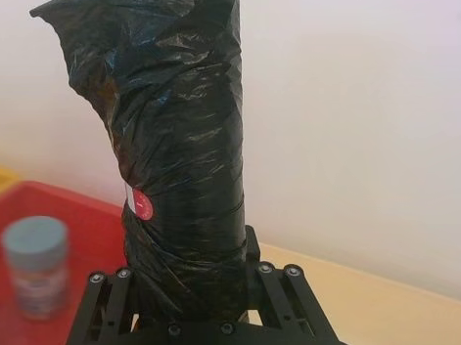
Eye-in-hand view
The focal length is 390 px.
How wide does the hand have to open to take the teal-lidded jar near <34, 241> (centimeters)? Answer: 4.5cm.
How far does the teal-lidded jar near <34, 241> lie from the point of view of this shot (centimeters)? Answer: 30.6cm.
